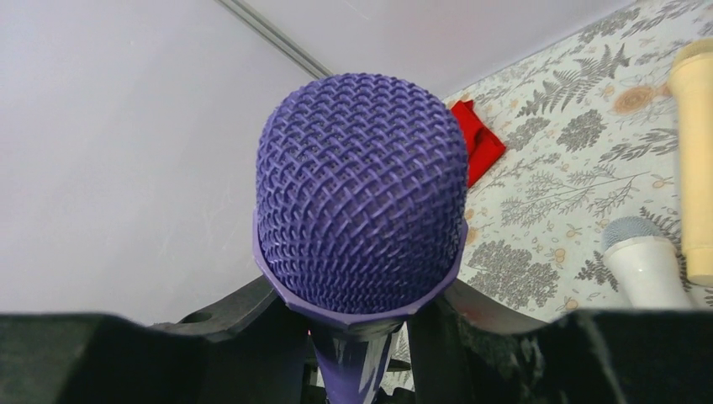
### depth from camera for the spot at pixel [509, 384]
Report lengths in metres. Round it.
It's about 0.05m away.

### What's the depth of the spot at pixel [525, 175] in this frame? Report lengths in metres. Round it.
Around 0.48m.

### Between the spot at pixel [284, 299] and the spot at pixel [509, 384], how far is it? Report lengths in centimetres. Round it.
That's roughly 5cm.

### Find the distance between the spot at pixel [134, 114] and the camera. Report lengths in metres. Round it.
It's about 0.72m away.

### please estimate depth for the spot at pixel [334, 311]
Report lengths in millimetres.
It's about 77mm away.

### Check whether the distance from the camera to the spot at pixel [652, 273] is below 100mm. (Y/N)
N.

